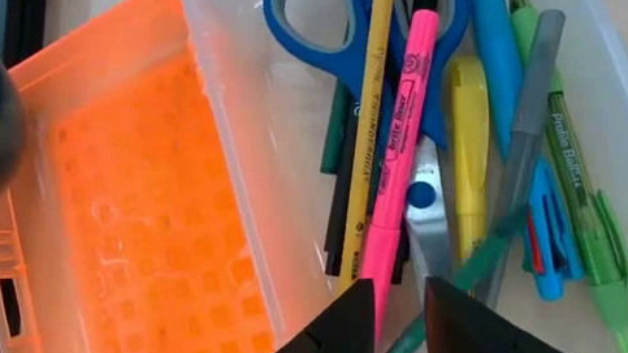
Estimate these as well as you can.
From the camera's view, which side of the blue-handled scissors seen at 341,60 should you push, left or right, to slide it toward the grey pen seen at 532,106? left
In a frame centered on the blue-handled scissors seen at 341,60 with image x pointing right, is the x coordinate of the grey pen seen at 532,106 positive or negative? positive
